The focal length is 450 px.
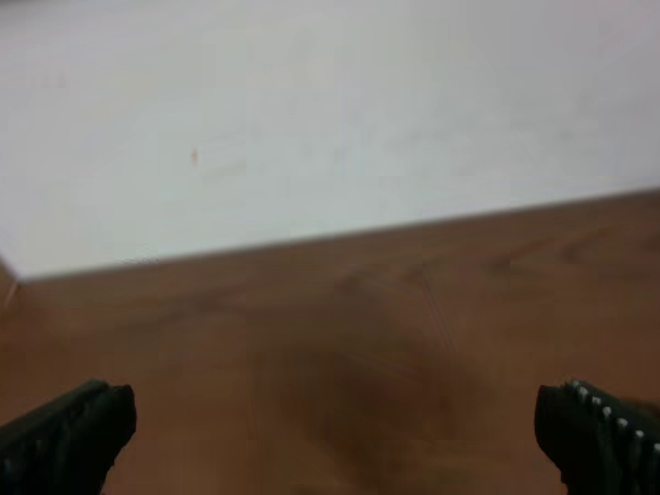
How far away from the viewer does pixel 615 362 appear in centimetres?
46.7

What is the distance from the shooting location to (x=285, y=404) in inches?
19.47

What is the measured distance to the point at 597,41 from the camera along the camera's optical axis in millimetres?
492

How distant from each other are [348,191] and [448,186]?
141 mm

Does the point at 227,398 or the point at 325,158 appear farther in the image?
the point at 325,158

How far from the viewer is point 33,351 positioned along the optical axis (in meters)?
0.609

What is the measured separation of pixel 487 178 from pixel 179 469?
1.704ft

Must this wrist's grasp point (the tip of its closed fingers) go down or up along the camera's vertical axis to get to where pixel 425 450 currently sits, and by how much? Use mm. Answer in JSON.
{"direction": "down", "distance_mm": 166}

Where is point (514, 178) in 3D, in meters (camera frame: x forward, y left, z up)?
(0.616, -0.258, 0.097)

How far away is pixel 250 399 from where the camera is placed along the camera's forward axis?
50.6 centimetres

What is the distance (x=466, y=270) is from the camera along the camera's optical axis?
59.0 cm

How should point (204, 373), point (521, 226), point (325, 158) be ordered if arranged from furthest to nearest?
point (521, 226) → point (325, 158) → point (204, 373)

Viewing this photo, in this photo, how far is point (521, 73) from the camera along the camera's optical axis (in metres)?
0.514

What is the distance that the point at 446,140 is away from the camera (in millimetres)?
573

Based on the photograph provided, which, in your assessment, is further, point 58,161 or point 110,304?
point 110,304

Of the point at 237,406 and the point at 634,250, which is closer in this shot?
the point at 237,406

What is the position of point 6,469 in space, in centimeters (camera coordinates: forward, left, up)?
(6.5, 4.7, -3.2)

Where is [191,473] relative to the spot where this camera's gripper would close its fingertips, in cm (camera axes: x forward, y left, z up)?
(36.2, 14.2, -19.8)

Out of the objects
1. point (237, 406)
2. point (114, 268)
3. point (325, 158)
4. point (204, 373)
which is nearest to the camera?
point (237, 406)

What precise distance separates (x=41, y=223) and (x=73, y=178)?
0.351 feet

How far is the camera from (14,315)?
2.186 ft

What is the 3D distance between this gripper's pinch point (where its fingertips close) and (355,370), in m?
0.431

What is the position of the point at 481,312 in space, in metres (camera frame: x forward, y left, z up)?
(0.539, -0.185, -0.079)

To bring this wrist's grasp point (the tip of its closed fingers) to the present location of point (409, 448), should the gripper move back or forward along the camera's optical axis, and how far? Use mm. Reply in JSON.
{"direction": "forward", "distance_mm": 344}

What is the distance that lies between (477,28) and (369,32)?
118mm

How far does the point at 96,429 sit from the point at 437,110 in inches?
20.88

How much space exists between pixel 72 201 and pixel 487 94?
0.564 metres
